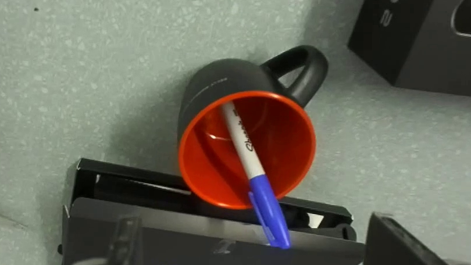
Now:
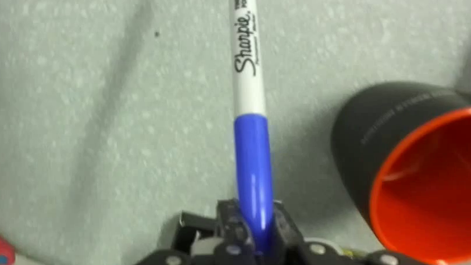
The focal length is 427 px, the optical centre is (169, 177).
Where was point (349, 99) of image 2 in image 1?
[209, 61]
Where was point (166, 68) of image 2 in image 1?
[49, 37]
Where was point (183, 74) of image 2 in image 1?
[64, 42]
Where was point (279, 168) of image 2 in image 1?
[159, 121]
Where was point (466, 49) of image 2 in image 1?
[303, 18]
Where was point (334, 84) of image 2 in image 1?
[196, 49]
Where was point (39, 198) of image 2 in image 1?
out of view
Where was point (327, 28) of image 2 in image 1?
[182, 1]
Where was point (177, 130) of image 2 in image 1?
[66, 90]
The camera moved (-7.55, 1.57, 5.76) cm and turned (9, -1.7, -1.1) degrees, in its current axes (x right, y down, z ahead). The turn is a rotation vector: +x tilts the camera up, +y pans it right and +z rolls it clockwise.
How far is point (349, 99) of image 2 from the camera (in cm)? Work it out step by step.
In image 1: (209, 61)
Lens distortion: small
With the camera's turn undone = (209, 61) rotated by (-9, 1.7, 1.1) degrees = (222, 131)
Disparity in x = 222 - 349 = -127 px
Pixels from centre = 222 - 169 = 53 px
Depth = (focal length * move right - pixels from centre * move ahead) / disparity = (427 * (-7.55) - 53 * 5.76) / (-127) = (-3223.85 - 305.28) / (-127) = -3529.13 / (-127) = 27.8 cm
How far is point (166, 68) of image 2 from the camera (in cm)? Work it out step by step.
In image 1: (49, 37)
Lens distortion: small
With the camera's turn undone = (49, 37) rotated by (-9, 1.7, 1.1) degrees = (69, 107)
Disparity in x = 69 - 166 = -97 px
Pixels from centre = 69 - 169 = -100 px
Depth = (focal length * move right - pixels from centre * move ahead) / disparity = (427 * (-7.55) - (-100) * 5.76) / (-97) = (-3223.85 - (-576)) / (-97) = -2647.85 / (-97) = 27.3 cm
